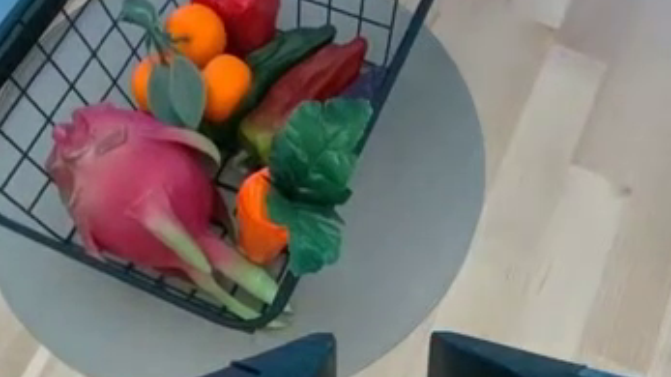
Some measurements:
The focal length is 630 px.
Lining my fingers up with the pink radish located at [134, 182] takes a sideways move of 4.8in left.
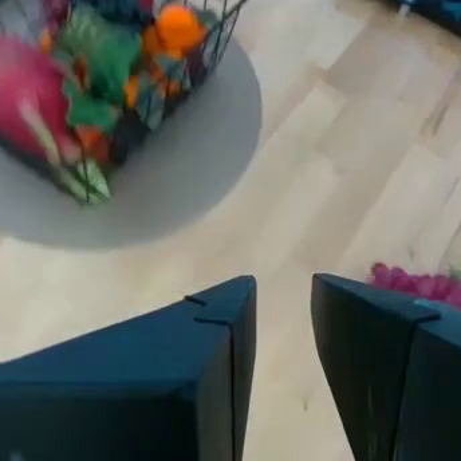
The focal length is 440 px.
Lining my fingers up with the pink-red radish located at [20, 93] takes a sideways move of 8.3in left.
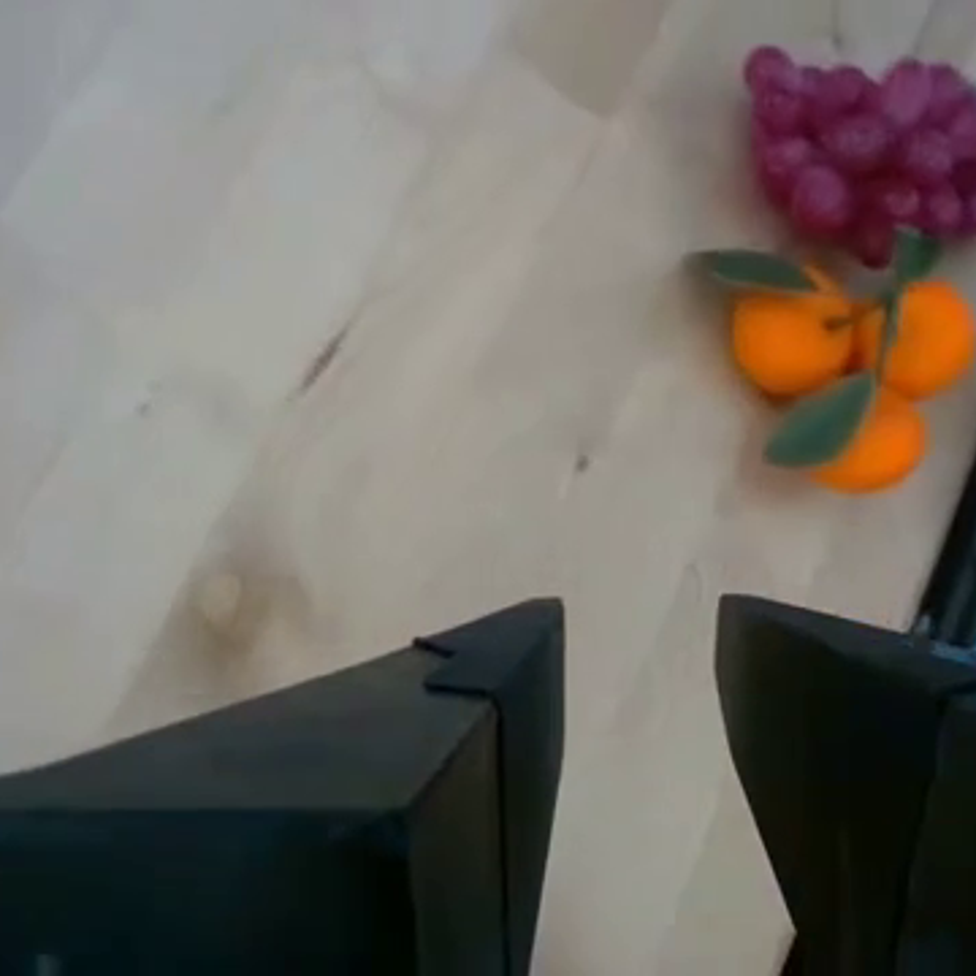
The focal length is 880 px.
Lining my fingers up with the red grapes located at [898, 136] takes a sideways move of 4.1in right.
